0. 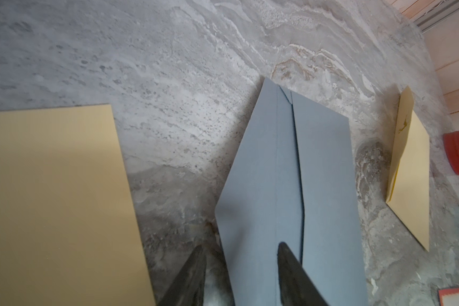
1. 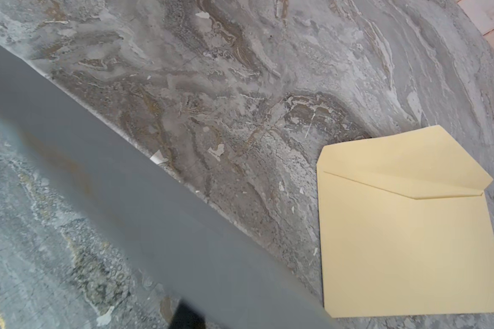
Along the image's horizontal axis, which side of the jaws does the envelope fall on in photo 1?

right

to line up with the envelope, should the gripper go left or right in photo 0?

right

